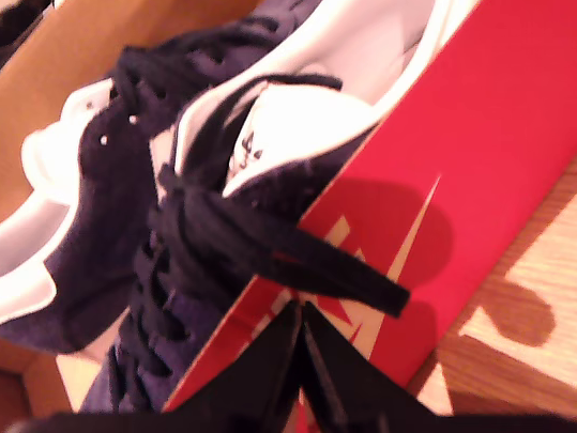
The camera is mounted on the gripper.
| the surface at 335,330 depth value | 11 cm |
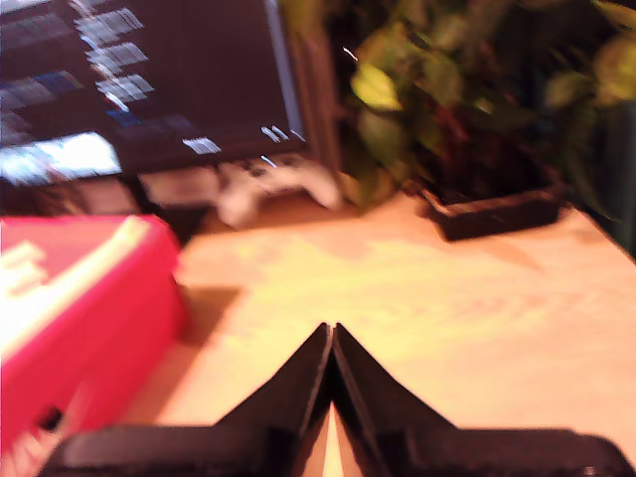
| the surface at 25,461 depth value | 26 cm |
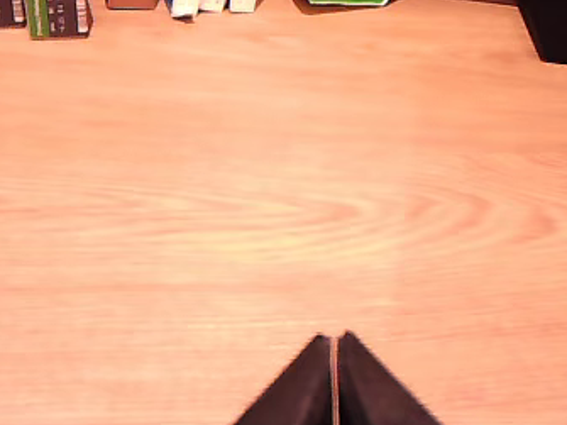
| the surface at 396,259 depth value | 32 cm |
